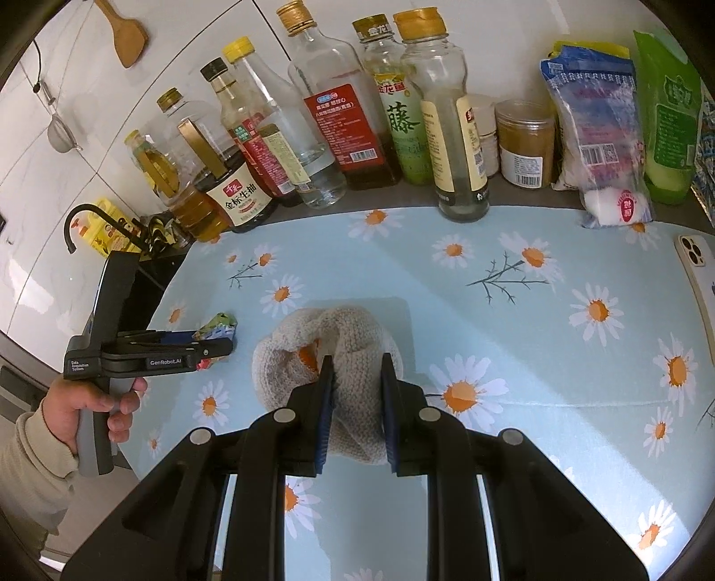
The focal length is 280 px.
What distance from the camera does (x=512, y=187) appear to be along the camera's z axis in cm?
25.0

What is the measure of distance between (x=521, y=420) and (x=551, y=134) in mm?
261

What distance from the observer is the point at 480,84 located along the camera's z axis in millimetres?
204

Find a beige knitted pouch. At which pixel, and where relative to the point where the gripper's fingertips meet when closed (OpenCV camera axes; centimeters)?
[330, 352], offset (-1.2, -1.1, -0.8)

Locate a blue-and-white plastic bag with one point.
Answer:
(594, 116)

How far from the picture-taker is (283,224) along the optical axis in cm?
36.9

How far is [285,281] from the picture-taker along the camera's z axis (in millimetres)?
302

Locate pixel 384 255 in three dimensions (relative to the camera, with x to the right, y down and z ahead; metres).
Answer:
(0.029, -0.040, 0.266)

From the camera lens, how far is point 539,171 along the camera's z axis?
21.6 cm

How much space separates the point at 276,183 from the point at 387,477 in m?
0.365

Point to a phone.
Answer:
[702,286]

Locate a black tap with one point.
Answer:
(110, 220)

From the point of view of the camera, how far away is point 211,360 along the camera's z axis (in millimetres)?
277

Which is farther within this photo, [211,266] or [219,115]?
[211,266]

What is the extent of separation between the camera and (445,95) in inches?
6.07

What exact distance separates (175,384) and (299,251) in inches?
9.40

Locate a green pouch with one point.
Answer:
(670,120)

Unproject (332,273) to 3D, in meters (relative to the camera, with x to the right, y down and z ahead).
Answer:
(-0.022, -0.023, 0.280)

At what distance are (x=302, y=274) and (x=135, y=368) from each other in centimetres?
19.8

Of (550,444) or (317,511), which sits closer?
(550,444)

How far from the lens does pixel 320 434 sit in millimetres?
72

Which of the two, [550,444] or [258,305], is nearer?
[550,444]

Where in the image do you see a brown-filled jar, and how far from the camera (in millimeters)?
(525, 143), 198 millimeters
